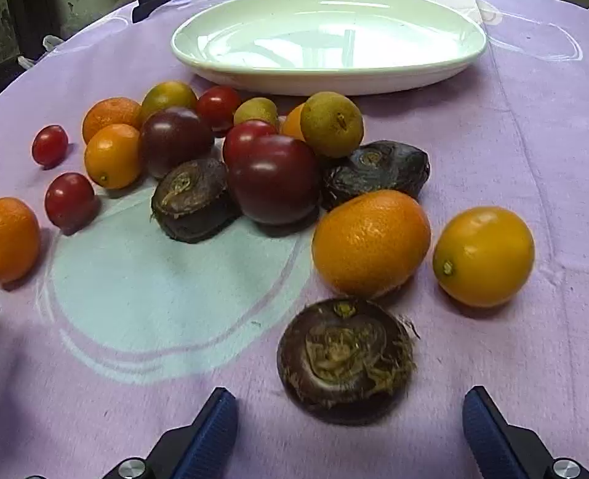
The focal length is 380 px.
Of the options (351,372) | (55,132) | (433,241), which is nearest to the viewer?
(351,372)

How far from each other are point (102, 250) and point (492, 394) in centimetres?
18.2

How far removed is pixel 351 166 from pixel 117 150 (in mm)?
124

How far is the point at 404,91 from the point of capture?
0.778 feet

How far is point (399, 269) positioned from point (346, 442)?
57mm

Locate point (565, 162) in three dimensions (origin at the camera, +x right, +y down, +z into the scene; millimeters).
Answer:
(154, -51, 178)

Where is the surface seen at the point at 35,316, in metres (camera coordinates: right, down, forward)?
(-0.130, 0.032, 0.153)

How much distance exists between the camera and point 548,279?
0.130 meters

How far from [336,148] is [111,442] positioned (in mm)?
140

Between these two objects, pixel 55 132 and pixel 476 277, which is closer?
pixel 476 277

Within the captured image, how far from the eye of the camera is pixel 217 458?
0.306 feet

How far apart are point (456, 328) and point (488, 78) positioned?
22.1cm

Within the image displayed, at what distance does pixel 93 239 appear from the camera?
18.0cm

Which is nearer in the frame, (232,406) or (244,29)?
(232,406)

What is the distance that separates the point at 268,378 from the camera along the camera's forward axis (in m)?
0.122

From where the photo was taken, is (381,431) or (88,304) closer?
(381,431)

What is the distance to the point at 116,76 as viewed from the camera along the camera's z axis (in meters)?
0.329

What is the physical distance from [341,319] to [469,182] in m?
0.108

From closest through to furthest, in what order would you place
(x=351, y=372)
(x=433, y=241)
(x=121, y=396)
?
1. (x=351, y=372)
2. (x=121, y=396)
3. (x=433, y=241)

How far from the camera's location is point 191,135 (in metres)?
0.182

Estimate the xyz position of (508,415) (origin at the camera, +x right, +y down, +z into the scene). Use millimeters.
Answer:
(69, 57, 100)

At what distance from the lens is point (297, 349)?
0.108 meters

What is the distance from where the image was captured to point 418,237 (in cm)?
11.7
